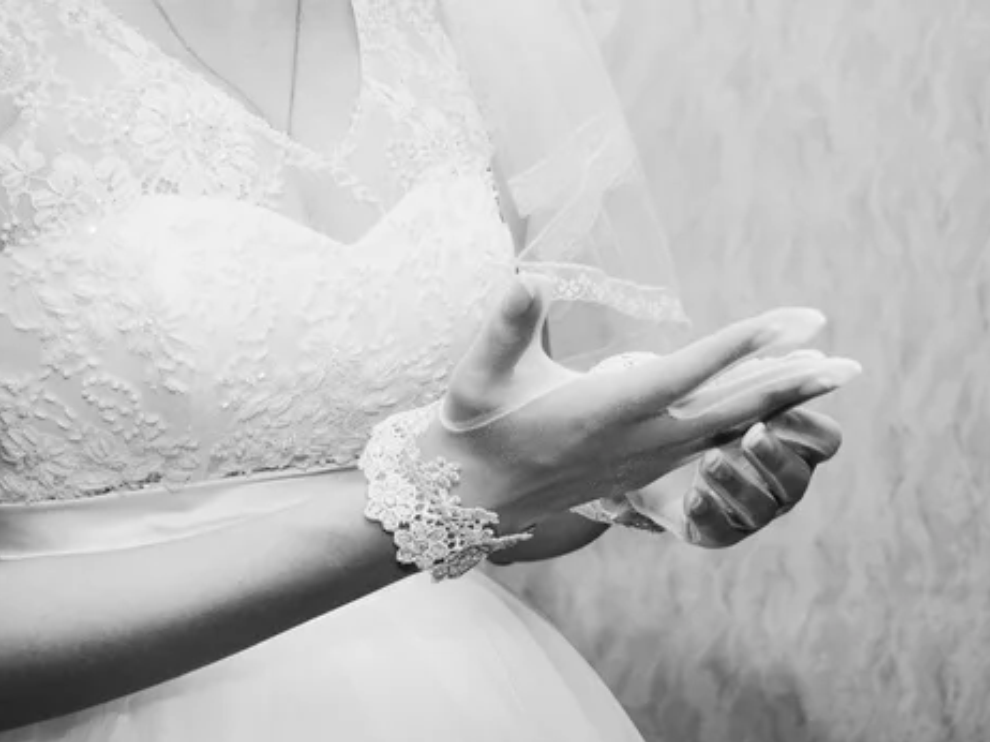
Question: Work out how long the beaded lace wristband seen at (620,505) is.
Answer: Approx. 2.8 in.

